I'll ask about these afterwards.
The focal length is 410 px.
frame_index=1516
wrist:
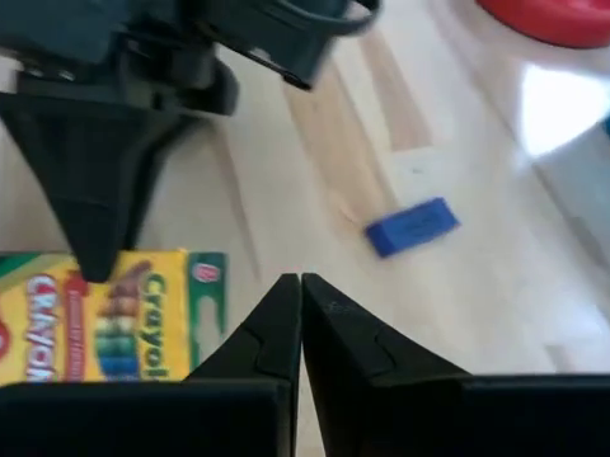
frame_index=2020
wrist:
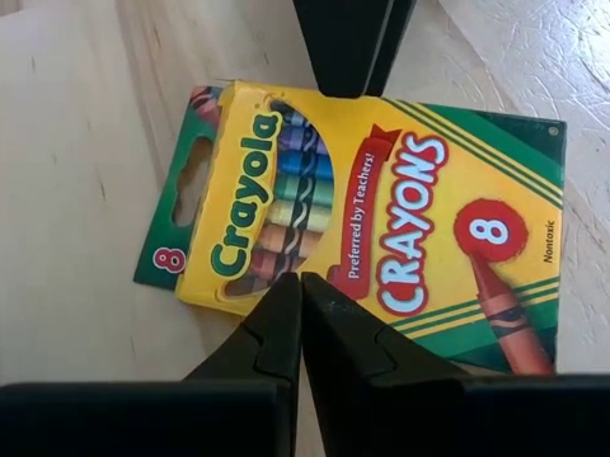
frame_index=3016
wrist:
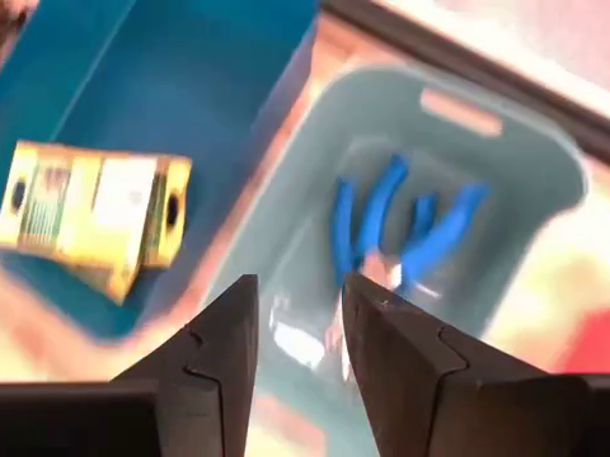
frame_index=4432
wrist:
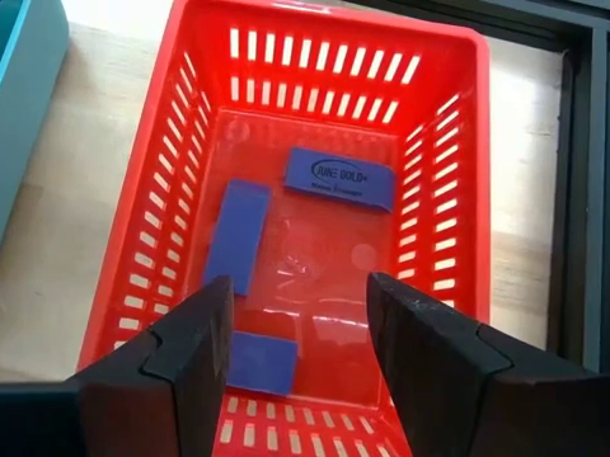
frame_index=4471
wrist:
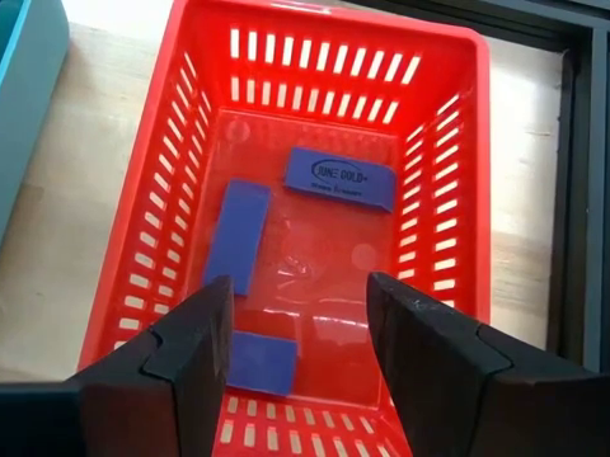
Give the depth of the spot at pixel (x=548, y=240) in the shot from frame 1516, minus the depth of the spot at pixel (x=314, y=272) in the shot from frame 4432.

7.1 centimeters.

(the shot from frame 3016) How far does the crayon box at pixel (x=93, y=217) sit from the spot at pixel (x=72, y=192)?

Around 2.6 centimeters.

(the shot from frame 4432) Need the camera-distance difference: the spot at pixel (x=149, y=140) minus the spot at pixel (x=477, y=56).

Around -2.7 centimeters.

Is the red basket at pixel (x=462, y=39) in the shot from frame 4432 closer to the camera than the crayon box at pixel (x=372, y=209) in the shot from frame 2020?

No.

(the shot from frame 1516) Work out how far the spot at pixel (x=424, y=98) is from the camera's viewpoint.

Around 28.7 centimeters.

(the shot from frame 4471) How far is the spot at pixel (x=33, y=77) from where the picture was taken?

Around 15.8 centimeters.

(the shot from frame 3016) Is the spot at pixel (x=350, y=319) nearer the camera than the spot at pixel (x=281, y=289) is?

Yes.

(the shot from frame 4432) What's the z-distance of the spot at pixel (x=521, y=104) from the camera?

Around 22.0 centimeters.

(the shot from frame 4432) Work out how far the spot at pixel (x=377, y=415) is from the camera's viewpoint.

Around 16.8 centimeters.

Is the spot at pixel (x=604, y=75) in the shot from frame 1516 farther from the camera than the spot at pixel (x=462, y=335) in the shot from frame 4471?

Yes.

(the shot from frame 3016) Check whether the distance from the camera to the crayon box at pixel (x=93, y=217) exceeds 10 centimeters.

Yes.

